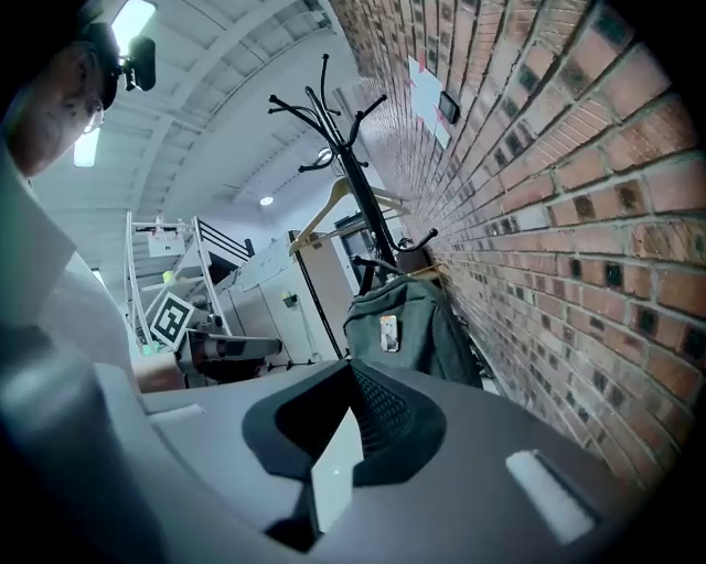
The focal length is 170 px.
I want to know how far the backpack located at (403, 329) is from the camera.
30.0 centimetres
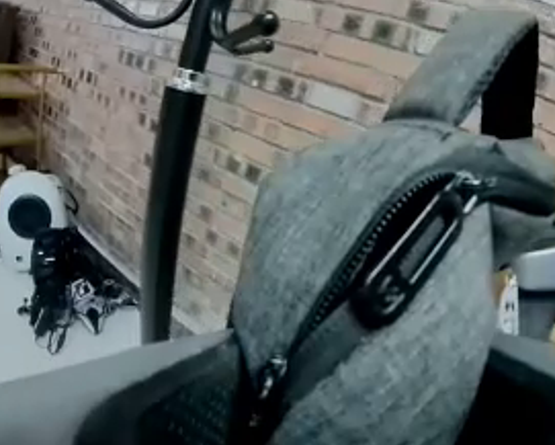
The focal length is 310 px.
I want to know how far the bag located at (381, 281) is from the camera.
8.1 centimetres
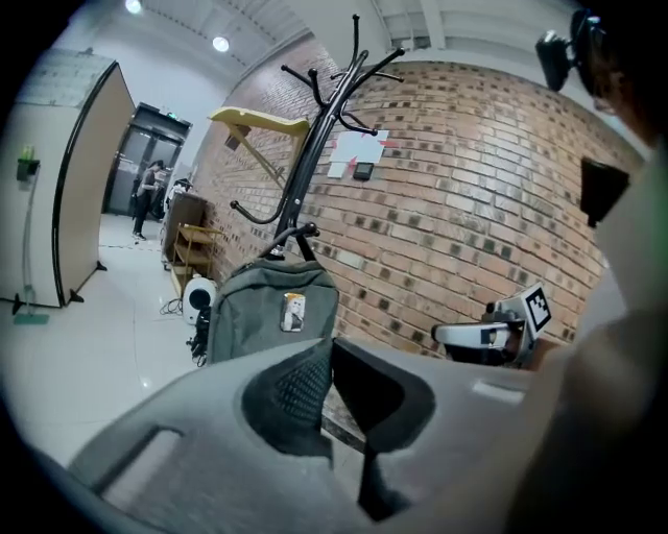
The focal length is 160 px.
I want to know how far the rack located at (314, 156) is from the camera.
33.6 centimetres
